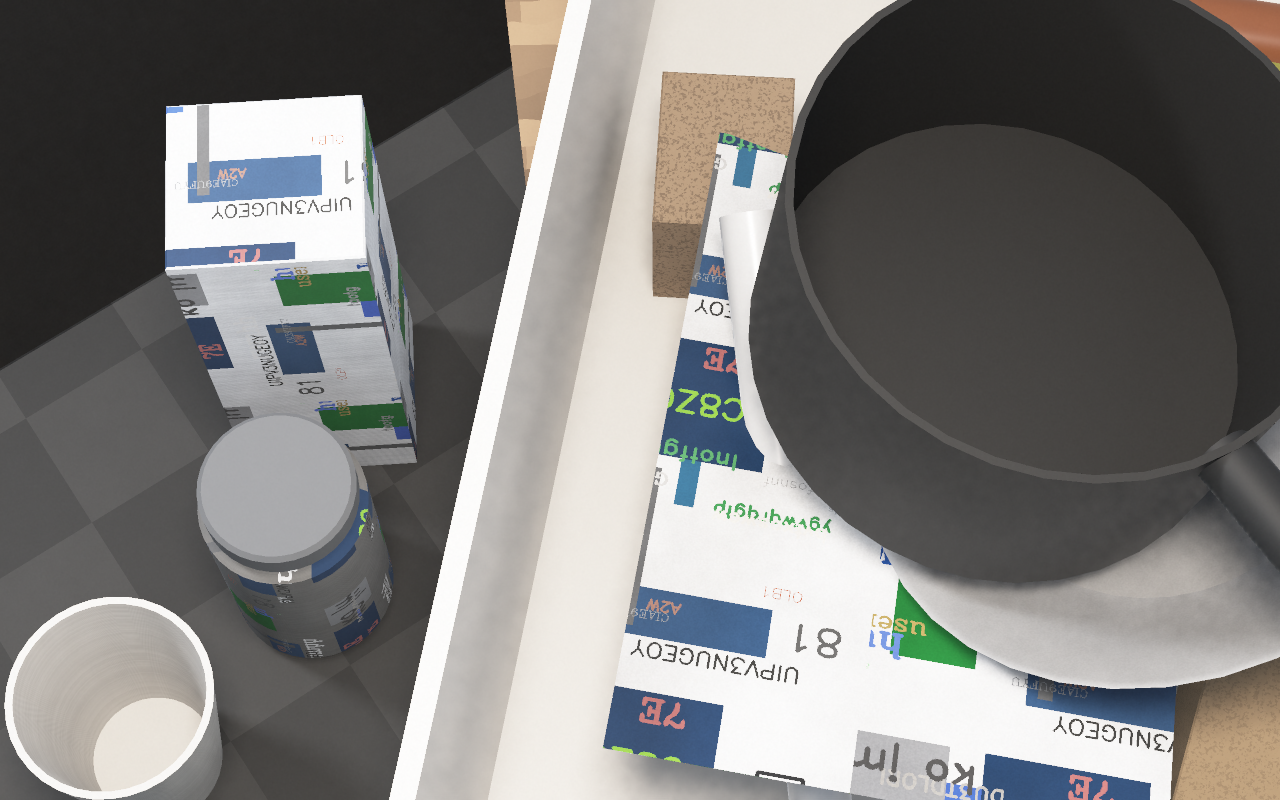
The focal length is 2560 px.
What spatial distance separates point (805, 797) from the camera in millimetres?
1011

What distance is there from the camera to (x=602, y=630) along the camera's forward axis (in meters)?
1.10

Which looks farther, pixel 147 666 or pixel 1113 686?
pixel 147 666

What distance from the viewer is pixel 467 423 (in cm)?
114.3

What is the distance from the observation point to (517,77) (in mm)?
1208

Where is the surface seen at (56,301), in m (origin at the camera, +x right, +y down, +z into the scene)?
(-0.373, -0.063, 1.634)

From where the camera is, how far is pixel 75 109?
57.85 inches

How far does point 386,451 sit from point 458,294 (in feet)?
0.29

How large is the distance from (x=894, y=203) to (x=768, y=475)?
0.12 m

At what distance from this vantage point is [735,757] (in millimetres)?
943

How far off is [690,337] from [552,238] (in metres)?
0.10

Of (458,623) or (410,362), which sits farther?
(410,362)

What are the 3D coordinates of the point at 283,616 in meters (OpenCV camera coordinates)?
(-0.145, 0.088, 1.042)

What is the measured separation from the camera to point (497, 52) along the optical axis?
67.55 inches

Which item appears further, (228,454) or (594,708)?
(594,708)

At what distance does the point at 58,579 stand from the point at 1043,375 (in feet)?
1.44

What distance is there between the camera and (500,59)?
172.6 centimetres
